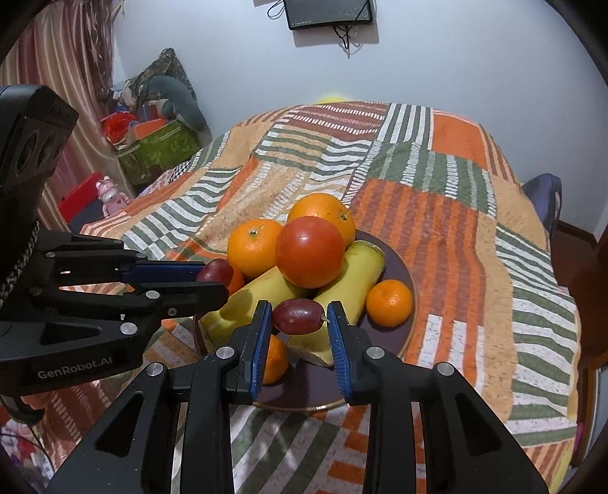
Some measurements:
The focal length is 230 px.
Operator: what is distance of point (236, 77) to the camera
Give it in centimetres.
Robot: It's about 106.7 cm away.
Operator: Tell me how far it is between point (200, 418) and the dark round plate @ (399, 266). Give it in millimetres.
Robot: ~189 mm
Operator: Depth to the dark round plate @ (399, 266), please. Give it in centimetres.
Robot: Around 19.4 cm.
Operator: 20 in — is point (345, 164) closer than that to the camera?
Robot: yes
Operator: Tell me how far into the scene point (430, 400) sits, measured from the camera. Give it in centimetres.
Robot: Roughly 5.8 cm.
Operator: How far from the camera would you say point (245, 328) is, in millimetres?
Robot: It's about 97 mm away.
